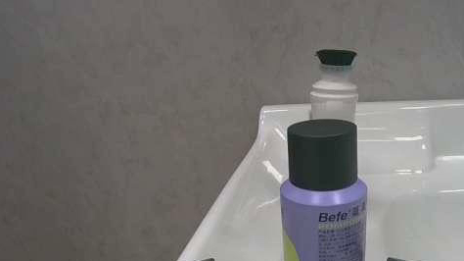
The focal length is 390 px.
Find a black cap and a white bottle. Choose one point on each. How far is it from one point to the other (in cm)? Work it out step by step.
Black cap: at (329, 57), depth: about 30.5 cm
White bottle: at (335, 93), depth: about 30.7 cm
Difference across the image: about 2.9 cm
Depth difference = 30.7 - 30.5 = 0.2 cm
Straight-line distance = sqrt(difference across the image^2 + depth difference^2) = sqrt(2.9^2 + 0.2^2) = 2.9 cm
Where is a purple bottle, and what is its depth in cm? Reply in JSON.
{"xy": [324, 194], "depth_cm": 17.8}
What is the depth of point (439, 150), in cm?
49.3
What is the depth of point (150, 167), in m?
0.594
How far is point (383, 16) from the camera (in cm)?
47.2
